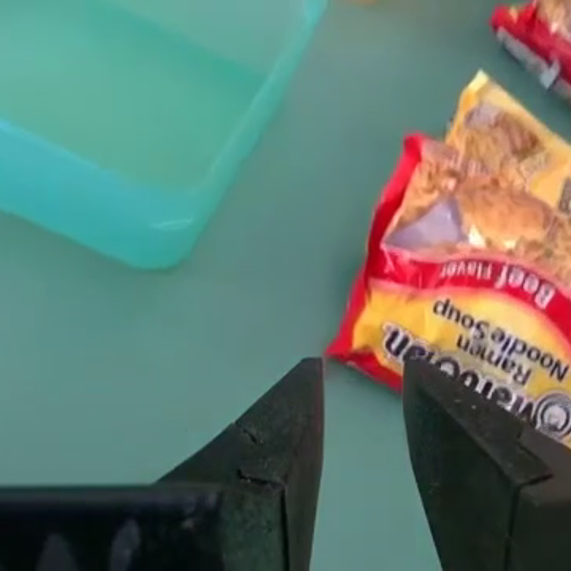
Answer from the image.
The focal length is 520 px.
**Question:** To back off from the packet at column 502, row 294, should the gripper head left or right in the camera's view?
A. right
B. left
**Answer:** B

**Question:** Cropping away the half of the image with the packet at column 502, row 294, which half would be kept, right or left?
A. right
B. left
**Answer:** B

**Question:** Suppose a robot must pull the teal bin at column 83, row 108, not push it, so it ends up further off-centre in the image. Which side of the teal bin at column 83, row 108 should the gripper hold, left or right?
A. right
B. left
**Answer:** B

